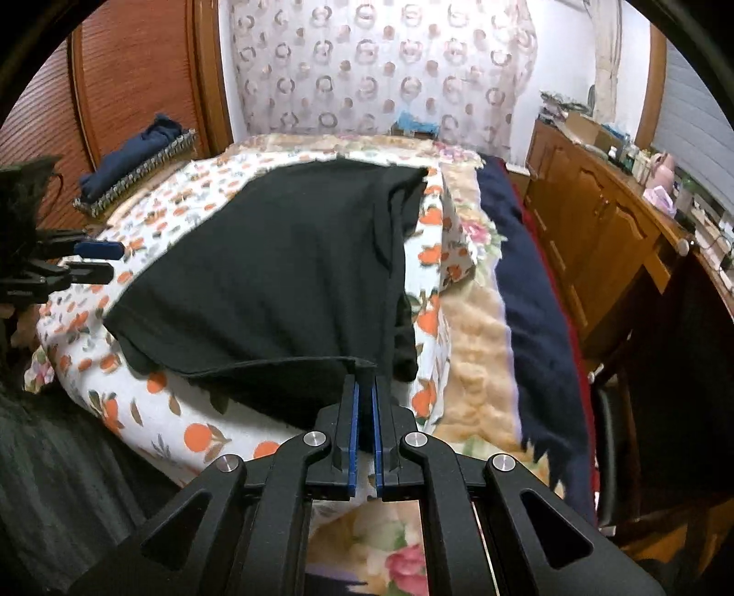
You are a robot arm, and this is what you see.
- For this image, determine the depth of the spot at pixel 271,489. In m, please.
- ~0.055 meters.
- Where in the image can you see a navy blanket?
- 527,293
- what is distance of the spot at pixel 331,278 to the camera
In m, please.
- ~0.179 meters.
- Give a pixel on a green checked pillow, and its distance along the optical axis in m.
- No green checked pillow visible.
